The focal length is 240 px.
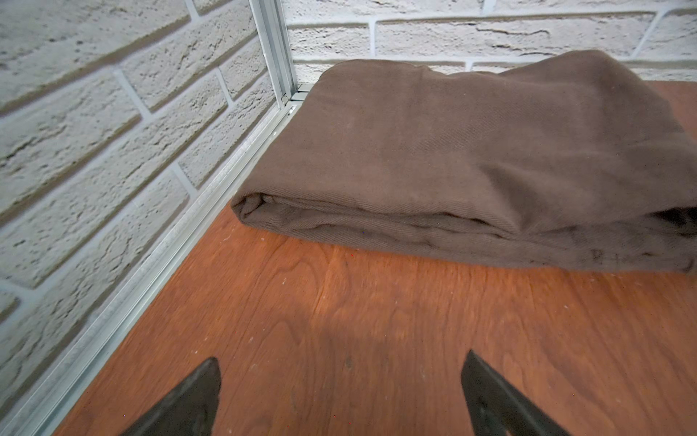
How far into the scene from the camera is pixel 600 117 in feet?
0.656

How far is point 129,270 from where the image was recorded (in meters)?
0.246

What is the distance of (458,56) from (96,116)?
42.7 cm

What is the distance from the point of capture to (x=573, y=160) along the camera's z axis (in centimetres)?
17.8

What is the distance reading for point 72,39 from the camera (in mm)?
181

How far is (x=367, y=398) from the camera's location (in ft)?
0.447

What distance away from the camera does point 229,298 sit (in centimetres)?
18.5

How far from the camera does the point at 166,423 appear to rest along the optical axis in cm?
6.5

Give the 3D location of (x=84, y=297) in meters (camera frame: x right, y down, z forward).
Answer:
(-0.227, 0.059, 0.214)

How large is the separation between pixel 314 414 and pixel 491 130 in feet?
0.826

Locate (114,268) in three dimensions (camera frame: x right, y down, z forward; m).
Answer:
(-0.218, 0.039, 0.233)

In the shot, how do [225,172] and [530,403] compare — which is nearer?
[530,403]

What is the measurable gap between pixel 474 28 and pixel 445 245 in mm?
322

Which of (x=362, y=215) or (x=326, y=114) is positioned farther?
(x=326, y=114)

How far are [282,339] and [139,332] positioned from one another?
0.108 metres

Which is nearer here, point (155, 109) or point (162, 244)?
point (155, 109)

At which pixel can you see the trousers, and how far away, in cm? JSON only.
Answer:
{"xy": [452, 151], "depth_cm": 22.3}

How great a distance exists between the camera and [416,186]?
0.640 feet
